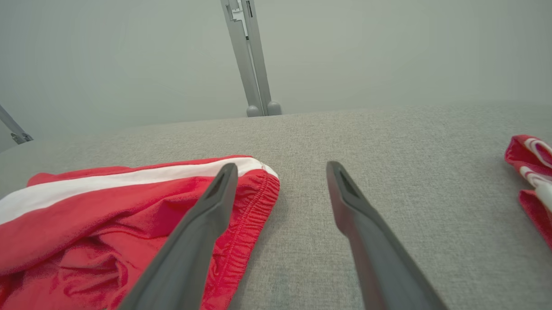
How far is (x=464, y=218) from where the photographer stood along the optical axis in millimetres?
171

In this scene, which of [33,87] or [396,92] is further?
[33,87]

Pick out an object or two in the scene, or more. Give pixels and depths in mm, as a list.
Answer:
- elastic waistband (251,202): 170 mm

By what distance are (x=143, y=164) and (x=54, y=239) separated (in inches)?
5.78

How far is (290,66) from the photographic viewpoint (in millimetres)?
613

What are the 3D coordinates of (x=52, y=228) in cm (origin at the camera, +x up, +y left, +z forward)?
(-5.4, 16.3, 15.6)

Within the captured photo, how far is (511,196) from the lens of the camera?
0.589ft

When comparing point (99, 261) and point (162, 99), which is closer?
point (99, 261)

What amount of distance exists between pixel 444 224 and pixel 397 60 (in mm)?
527

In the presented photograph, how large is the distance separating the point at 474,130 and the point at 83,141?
1.955 ft

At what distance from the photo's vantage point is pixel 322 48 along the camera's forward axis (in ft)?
1.87

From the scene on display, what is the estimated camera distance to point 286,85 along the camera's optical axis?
650 mm

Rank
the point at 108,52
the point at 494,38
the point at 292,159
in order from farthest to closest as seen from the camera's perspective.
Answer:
the point at 108,52 → the point at 494,38 → the point at 292,159

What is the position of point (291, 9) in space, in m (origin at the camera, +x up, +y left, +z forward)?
(0.348, -0.037, 0.524)

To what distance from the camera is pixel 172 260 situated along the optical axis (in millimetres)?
62

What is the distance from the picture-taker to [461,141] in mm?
241

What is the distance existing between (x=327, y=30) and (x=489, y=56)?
0.41 meters

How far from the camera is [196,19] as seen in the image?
1.802 ft
